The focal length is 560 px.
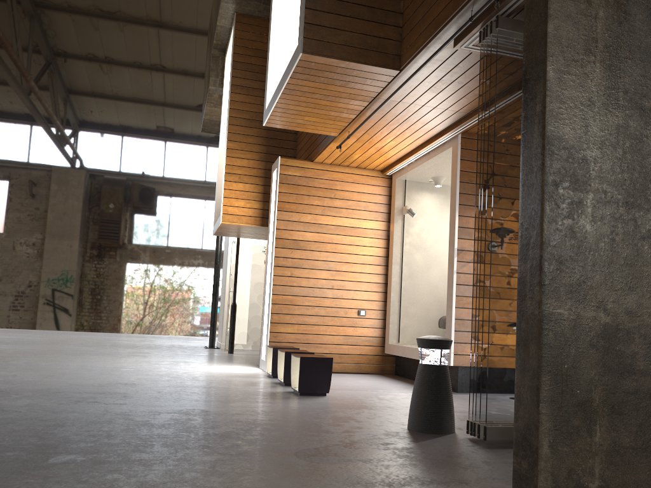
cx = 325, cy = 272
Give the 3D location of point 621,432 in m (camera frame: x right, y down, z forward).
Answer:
(1.09, 0.59, 2.07)

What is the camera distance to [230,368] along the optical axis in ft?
26.6

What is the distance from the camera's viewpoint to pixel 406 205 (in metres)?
8.42

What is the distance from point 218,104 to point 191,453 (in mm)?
9742

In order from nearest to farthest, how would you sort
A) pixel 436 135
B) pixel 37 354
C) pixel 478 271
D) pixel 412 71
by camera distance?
pixel 478 271, pixel 412 71, pixel 436 135, pixel 37 354

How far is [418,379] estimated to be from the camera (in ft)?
13.7

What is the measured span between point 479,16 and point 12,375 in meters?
5.72

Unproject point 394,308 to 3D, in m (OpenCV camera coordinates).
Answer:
(1.01, 0.53, 8.27)

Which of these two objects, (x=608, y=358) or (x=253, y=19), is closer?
(x=608, y=358)

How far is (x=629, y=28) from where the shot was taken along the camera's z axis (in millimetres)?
2207

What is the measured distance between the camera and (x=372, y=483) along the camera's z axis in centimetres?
272

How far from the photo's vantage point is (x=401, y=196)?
27.6 feet

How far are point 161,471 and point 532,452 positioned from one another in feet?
5.64

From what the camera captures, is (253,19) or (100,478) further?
(253,19)

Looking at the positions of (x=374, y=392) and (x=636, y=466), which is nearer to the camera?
(x=636, y=466)

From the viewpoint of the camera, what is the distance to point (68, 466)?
2.73 m

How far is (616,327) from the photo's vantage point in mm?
2095

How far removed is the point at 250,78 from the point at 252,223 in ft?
7.95

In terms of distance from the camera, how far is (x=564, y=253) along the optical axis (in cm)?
206

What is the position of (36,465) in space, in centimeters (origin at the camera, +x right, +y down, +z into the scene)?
(-139, 93, 272)

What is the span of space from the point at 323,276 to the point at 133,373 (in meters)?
2.93

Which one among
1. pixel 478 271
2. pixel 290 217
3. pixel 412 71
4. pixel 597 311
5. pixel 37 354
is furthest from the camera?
pixel 37 354

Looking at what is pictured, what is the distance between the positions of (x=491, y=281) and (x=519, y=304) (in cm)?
175
